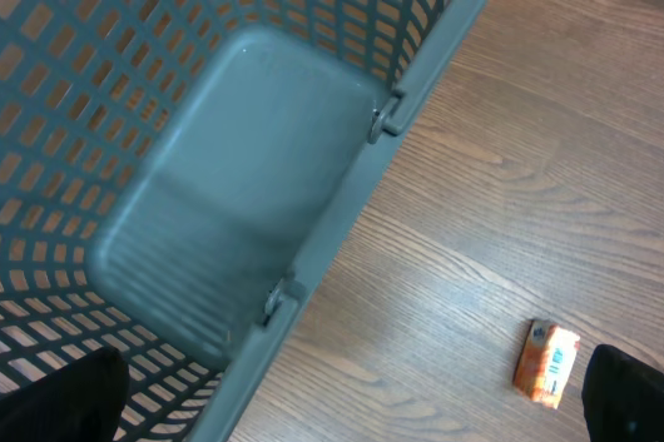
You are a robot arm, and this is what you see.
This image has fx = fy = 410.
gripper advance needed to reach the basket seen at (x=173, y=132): 40.0 cm
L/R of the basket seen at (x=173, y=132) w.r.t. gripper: Left
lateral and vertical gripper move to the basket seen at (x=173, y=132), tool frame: Left: 19.9 cm and down: 3.6 cm
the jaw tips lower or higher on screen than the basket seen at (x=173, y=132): Lower
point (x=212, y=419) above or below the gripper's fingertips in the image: Below
